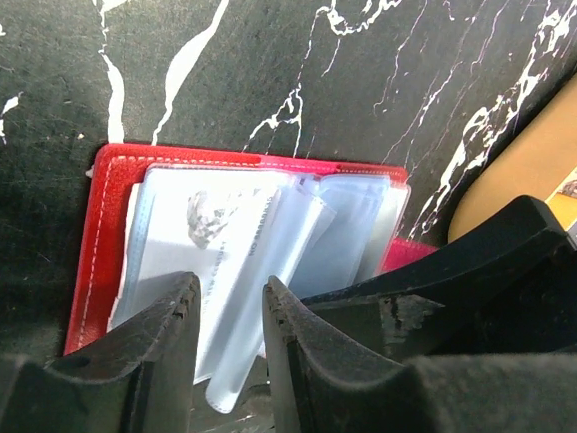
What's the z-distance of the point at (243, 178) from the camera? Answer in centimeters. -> 14.7
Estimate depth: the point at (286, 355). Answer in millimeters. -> 85
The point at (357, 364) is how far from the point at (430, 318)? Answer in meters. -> 0.122
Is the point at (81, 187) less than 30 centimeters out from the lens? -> yes
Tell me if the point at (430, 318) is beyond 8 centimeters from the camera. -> yes
